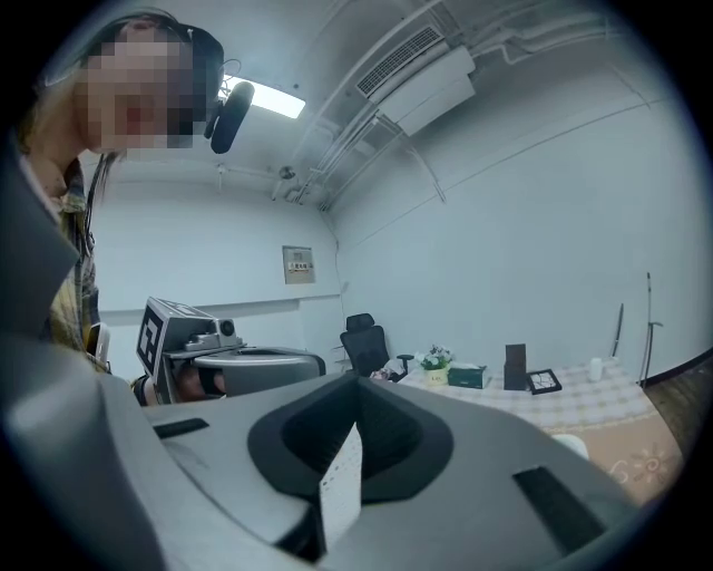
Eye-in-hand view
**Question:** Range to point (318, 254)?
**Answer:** 2.436m

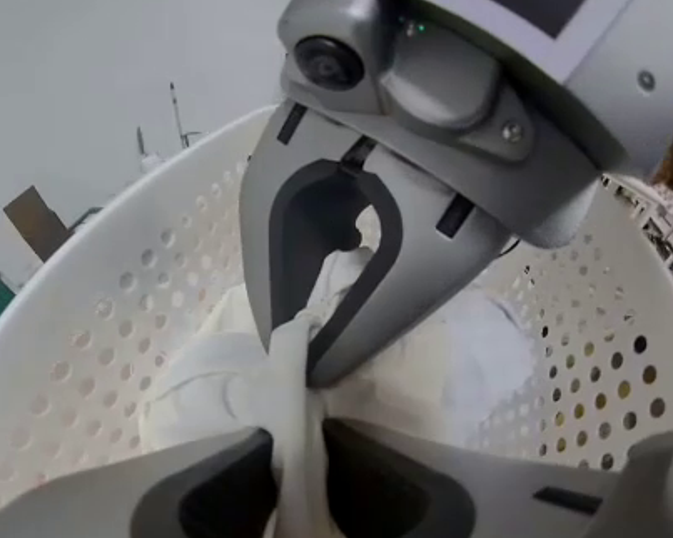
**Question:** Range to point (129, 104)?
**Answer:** 1.009m

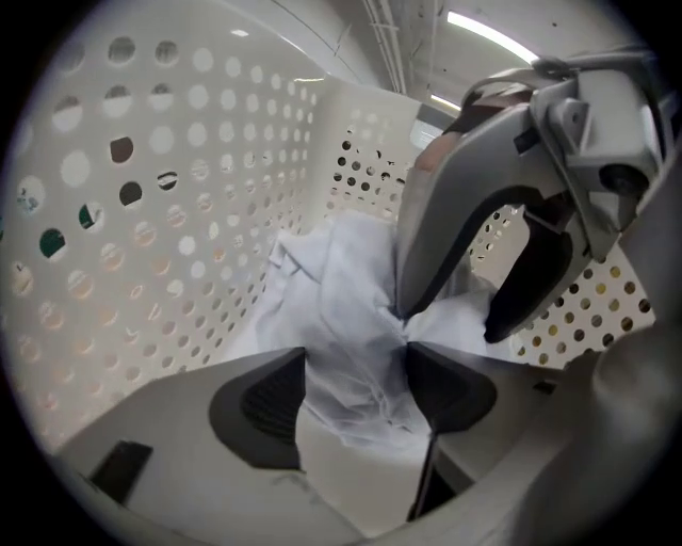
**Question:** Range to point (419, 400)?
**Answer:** 0.071m

